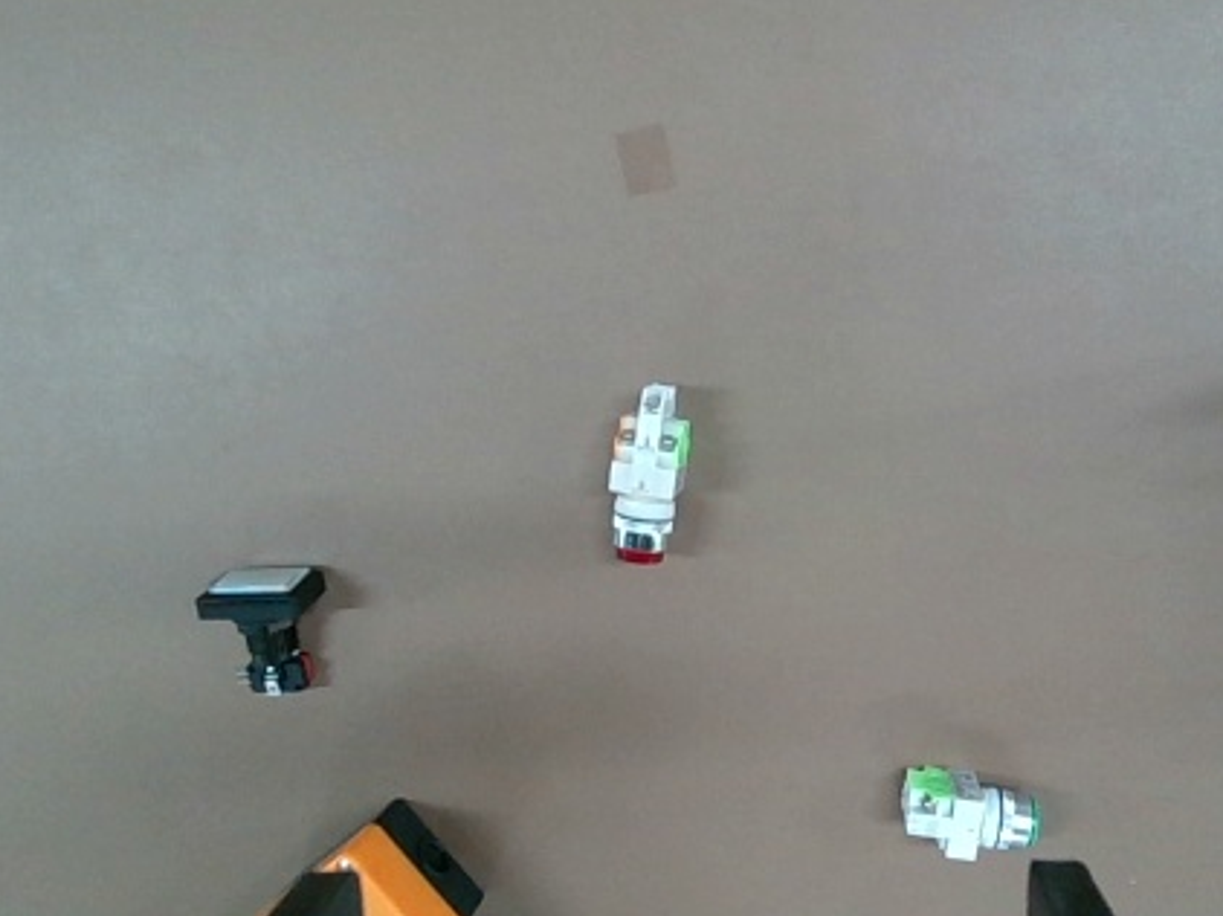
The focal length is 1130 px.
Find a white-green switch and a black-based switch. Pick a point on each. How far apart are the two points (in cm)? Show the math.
White-green switch: pixel (963, 813), depth ≈ 52.1 cm
Black-based switch: pixel (270, 627), depth ≈ 53.6 cm
Offset across the image ≈ 34.0 cm
Depth offset = 53.6 - 52.1 = 1.5 cm
Total distance = sqrt(offset across the image^2 + depth offset^2) = sqrt(34.0^2 + 1.5^2) = 34.0 cm
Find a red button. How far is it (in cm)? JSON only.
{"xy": [647, 479], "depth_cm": 51.0}
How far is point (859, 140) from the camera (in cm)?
51.4
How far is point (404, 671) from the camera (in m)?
0.567
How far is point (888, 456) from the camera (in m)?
0.536
